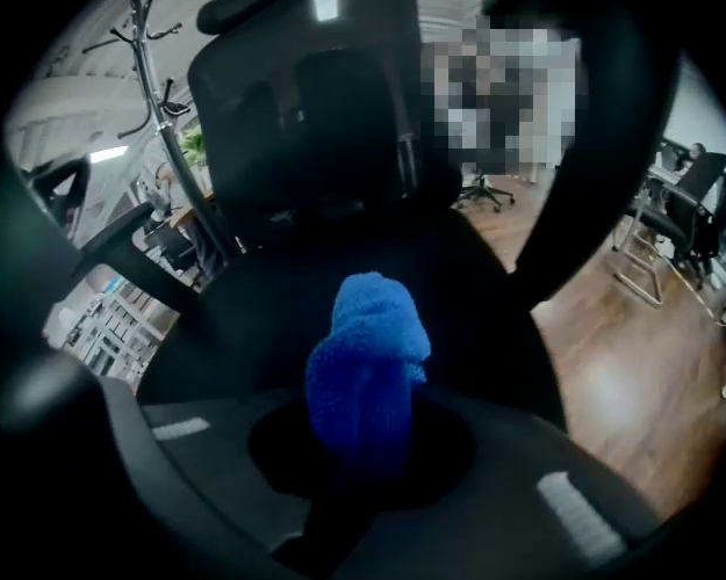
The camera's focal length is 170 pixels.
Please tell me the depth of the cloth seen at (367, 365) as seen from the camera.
6.6 cm, roughly.

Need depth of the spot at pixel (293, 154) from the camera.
Maybe 23.1 cm.

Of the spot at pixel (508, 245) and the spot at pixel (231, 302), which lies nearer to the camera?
The spot at pixel (231, 302) is closest.

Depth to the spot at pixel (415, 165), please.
23.6 cm, roughly.

